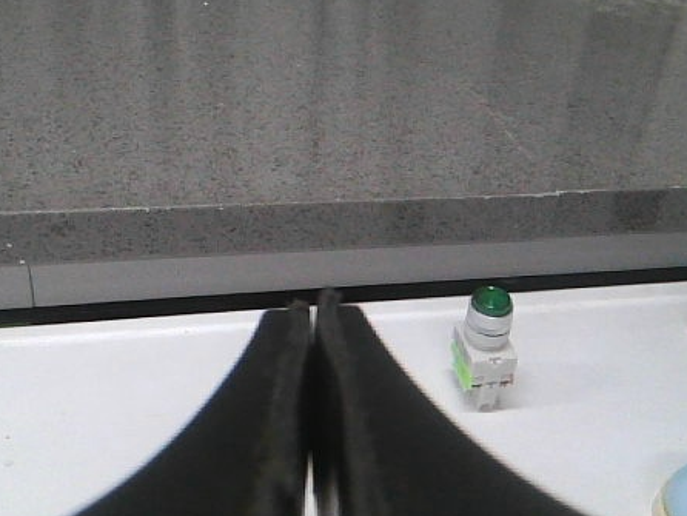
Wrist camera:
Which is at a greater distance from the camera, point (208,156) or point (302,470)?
point (208,156)

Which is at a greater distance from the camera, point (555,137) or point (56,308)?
point (555,137)

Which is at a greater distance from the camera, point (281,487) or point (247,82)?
point (247,82)

